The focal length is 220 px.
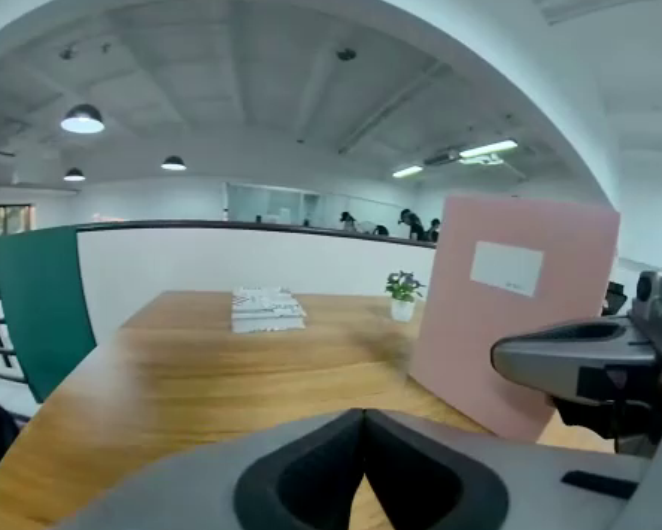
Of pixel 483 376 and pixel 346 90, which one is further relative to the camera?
pixel 346 90

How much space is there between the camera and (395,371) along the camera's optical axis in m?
0.375

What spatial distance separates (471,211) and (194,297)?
755 millimetres

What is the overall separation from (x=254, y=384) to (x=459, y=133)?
516.9 cm

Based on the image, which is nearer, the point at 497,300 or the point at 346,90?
the point at 497,300

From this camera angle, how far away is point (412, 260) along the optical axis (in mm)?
930

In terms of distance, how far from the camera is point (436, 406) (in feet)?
0.909

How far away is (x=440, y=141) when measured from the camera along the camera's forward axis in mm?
4268

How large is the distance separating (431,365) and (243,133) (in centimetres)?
638.0

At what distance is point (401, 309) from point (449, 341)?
13.01 inches

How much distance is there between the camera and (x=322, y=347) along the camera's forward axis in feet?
1.476

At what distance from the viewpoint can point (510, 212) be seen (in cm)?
23.1

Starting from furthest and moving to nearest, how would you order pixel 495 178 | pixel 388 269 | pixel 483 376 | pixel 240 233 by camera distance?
pixel 495 178, pixel 388 269, pixel 240 233, pixel 483 376

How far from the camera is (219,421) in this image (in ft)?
0.752

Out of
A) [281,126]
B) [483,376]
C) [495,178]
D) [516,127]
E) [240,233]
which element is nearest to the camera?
[483,376]

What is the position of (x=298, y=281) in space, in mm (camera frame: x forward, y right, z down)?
(818, -117, 58)

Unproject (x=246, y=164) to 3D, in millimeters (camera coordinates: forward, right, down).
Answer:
(5364, -2088, -2480)

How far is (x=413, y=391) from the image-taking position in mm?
314

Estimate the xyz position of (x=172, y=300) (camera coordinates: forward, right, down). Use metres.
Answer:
(0.614, -0.482, 0.094)

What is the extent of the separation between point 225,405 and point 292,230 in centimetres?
61.1

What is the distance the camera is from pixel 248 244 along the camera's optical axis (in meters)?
0.749

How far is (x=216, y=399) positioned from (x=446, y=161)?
208.21 inches

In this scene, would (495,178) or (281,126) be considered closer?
(495,178)
